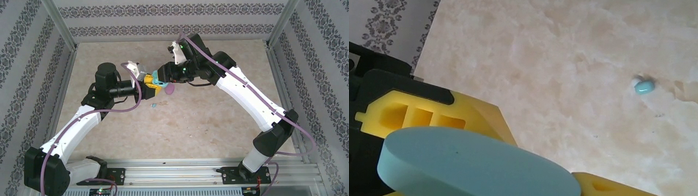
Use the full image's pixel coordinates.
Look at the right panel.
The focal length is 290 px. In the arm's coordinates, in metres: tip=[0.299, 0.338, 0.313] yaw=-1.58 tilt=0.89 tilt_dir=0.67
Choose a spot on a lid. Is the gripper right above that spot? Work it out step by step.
Lid: at (479, 180)
Where the gripper would land: (677, 148)
Error right in the image ≈ 0.006 m (measured in the arm's xy plane; from this camera angle, the point appears left of the landing spot)
Error up in the image ≈ 0.005 m (measured in the arm's xy plane; from this camera angle, the point appears below the landing spot)
Image right, in the arm's axes = (cos(yaw), sin(yaw)) = (cos(-1.58), sin(-1.58)) = (-0.009, -1.000)
Image up, in the arm's axes = (-sin(yaw), cos(yaw)) = (1.000, -0.009)
Move = error right × image right + error up × image up = 0.006 × (-0.009, -1.000) + 0.005 × (1.000, -0.009) = (0.005, -0.006) m
Goal = tip + move = (0.299, 0.338) + (0.005, -0.006) = (0.304, 0.332) m
Distance to move = √(0.005² + (-0.006)²) = 0.008 m
Lined up (within 0.02 m)? 0.008 < 0.02, so yes
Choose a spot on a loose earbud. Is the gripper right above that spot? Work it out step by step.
Loose earbud: at (643, 87)
Where the gripper would land: (677, 148)
Error right in the image ≈ -0.028 m
Error up in the image ≈ 0.073 m
Image right, in the arm's axes = (cos(yaw), sin(yaw)) = (cos(-1.58), sin(-1.58)) = (-0.009, -1.000)
Image up, in the arm's axes = (-sin(yaw), cos(yaw)) = (1.000, -0.009)
Move = error right × image right + error up × image up = -0.028 × (-0.009, -1.000) + 0.073 × (1.000, -0.009) = (0.073, 0.027) m
Goal = tip + move = (0.299, 0.338) + (0.073, 0.027) = (0.372, 0.365) m
Distance to move = √(0.073² + 0.027²) = 0.078 m
Lined up (within 0.02 m)? 0.078 ≥ 0.02, so no
